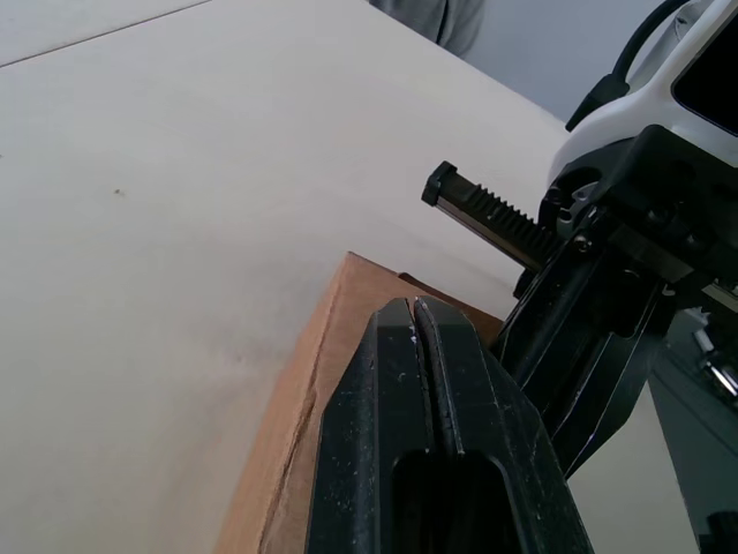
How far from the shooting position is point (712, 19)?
0.305ft

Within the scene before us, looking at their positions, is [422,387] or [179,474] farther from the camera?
[179,474]

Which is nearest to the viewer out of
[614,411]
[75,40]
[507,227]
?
[614,411]

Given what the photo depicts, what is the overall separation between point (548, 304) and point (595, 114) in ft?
0.20

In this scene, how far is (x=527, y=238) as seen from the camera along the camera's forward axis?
0.439 feet

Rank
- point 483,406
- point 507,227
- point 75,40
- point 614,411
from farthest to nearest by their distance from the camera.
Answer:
point 75,40 → point 507,227 → point 614,411 → point 483,406

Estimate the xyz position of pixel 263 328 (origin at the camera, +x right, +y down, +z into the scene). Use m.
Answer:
(-0.040, 0.020, 0.173)

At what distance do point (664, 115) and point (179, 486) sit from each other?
0.16 meters

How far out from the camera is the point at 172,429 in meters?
0.14

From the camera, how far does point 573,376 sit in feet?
0.32

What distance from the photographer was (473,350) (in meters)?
0.07

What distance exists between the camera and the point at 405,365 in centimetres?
6.7

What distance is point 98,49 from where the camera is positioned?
256 mm

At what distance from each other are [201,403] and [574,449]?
0.360ft

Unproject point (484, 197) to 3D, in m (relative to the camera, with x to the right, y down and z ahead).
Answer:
(0.034, -0.023, 0.135)

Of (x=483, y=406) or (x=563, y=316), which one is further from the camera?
(x=563, y=316)

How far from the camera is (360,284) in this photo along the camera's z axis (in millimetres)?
127

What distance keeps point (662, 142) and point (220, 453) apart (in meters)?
0.14

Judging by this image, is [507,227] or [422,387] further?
[507,227]

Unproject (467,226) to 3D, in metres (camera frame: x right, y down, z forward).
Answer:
(0.030, -0.015, 0.138)

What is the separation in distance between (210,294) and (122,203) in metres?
0.06

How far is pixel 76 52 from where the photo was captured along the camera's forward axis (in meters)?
0.25
